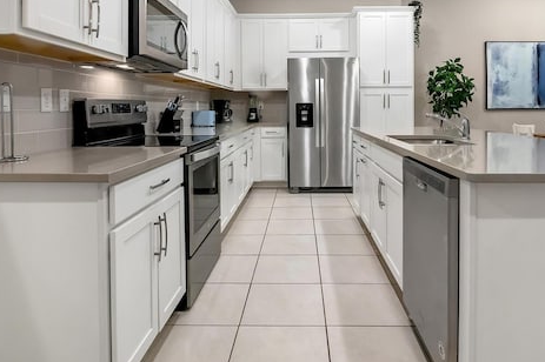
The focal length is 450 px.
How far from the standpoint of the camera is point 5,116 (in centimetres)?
184

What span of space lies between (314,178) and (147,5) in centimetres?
373

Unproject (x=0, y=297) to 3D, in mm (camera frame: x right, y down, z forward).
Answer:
(-842, 361, 1444)

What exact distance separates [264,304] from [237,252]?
0.96 meters

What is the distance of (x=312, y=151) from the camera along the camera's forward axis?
5.76 metres

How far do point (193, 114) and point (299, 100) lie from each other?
5.28 ft

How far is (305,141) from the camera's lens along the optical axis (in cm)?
575

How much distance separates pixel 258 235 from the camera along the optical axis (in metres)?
3.83

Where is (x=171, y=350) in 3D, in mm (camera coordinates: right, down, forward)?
(-443, 745, 2038)

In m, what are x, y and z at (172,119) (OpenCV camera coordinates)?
(-0.78, -0.49, 3.53)

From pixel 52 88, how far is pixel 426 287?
6.28 feet

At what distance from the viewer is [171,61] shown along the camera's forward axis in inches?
107

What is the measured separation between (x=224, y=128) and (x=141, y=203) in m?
3.04

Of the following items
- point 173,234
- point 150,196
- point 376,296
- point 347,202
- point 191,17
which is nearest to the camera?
point 150,196

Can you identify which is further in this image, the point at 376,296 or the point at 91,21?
the point at 376,296

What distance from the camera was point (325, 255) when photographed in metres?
3.28

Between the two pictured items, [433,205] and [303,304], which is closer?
[433,205]

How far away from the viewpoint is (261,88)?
6093 millimetres

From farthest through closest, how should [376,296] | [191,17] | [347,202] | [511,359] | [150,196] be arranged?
1. [347,202]
2. [191,17]
3. [376,296]
4. [150,196]
5. [511,359]

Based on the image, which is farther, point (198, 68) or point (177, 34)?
point (198, 68)

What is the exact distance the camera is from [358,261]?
10.3 ft

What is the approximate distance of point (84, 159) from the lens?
5.81ft

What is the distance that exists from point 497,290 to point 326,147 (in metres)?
4.42
